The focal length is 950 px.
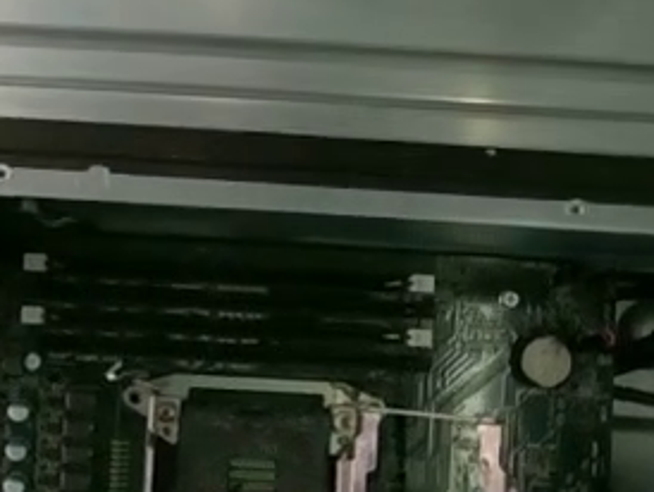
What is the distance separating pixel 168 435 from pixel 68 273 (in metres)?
0.074

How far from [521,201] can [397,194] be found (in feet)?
0.098

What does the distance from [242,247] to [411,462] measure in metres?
0.107

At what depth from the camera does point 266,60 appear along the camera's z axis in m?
0.409

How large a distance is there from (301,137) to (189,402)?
0.539 ft

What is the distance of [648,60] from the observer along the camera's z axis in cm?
44.0

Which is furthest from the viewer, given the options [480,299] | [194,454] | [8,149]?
[480,299]

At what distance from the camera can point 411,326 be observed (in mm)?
376

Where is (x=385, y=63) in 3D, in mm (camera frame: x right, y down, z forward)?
(23, -77, 418)

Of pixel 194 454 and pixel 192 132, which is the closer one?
pixel 192 132

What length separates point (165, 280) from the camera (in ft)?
1.201

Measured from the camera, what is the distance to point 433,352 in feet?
1.244

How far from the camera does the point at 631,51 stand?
1.442ft

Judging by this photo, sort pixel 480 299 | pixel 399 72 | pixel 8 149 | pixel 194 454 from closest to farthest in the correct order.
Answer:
pixel 8 149
pixel 194 454
pixel 480 299
pixel 399 72

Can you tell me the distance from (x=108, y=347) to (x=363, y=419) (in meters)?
0.102

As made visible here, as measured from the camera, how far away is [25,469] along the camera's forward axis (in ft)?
1.143

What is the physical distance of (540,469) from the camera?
1.272 ft

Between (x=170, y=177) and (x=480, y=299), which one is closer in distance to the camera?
(x=170, y=177)

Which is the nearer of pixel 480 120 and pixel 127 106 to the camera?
pixel 127 106

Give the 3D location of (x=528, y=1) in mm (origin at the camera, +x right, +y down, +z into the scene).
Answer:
(84, -104, 433)

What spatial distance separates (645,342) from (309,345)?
0.141 metres

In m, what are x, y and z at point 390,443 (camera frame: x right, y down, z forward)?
(0.024, 0.077, 0.375)

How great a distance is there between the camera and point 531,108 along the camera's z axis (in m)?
0.428
